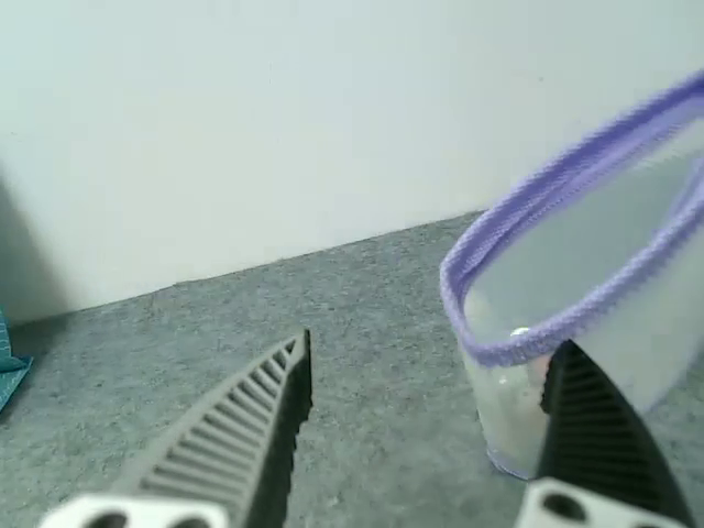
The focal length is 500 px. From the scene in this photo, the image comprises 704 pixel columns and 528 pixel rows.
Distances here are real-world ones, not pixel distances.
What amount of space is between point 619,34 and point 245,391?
55.2cm

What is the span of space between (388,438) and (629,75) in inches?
17.90

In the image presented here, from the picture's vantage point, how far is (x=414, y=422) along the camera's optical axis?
0.33 meters

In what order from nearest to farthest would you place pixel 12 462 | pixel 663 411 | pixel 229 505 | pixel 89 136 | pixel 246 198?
1. pixel 229 505
2. pixel 663 411
3. pixel 12 462
4. pixel 89 136
5. pixel 246 198

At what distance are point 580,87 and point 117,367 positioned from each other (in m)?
0.52

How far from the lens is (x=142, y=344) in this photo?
0.45m

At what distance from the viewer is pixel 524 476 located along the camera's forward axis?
0.28 m

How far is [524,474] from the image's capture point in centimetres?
27.8

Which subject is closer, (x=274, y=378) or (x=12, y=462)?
(x=274, y=378)

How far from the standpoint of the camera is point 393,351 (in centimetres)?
38.7

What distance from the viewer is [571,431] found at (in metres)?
0.09

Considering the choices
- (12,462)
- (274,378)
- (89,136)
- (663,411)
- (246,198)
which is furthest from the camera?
(246,198)

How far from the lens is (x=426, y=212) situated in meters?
0.55

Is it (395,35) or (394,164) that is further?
(394,164)

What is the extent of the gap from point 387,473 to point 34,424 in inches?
10.96

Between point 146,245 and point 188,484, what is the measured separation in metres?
0.46

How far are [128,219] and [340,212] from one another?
0.21 meters

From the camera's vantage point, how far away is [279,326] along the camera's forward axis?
43.7 centimetres

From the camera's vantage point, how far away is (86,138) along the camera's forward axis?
437 millimetres

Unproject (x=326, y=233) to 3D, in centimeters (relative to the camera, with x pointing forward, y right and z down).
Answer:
(53.2, -2.5, -3.3)

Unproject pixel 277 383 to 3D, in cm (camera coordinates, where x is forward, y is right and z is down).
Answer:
(10.5, -1.5, 2.5)

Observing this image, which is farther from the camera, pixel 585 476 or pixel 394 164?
pixel 394 164

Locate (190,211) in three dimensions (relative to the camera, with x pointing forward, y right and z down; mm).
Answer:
(490, -156, -52)
